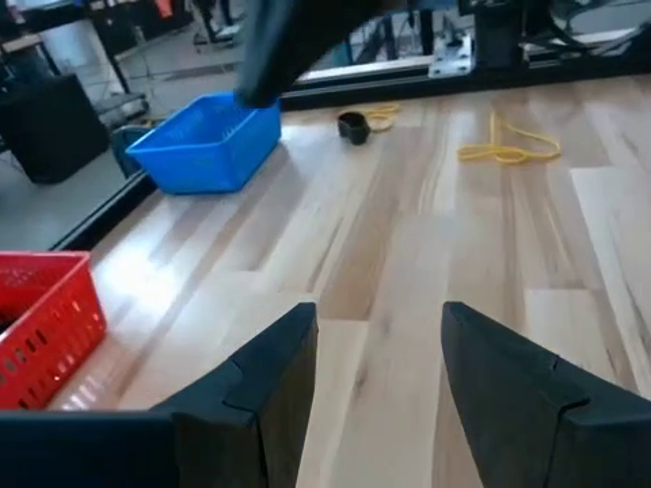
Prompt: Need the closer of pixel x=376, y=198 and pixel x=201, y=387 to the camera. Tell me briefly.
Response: Going with pixel x=201, y=387.

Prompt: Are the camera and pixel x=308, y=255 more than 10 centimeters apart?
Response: yes

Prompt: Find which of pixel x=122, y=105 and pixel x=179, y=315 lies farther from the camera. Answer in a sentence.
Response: My answer is pixel x=122, y=105.

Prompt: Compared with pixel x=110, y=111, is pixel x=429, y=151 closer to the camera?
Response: yes

